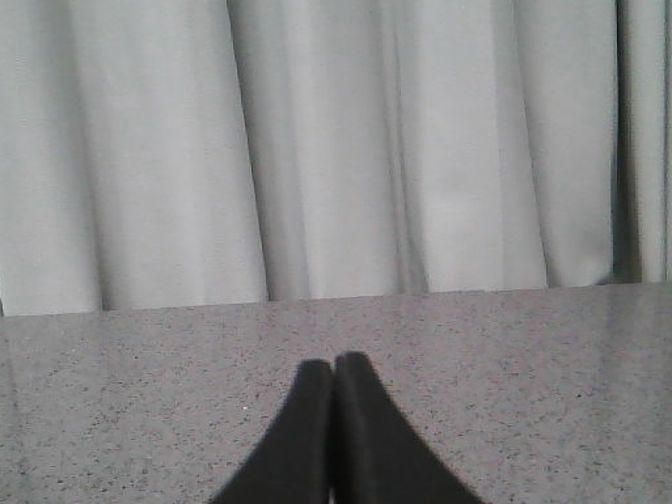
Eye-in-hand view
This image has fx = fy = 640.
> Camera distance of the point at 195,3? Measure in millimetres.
578
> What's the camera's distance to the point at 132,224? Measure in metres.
0.666
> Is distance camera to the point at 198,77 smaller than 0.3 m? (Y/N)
N
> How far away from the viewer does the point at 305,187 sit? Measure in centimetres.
64.4
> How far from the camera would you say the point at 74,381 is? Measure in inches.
20.3
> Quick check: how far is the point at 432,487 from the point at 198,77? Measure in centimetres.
57.3
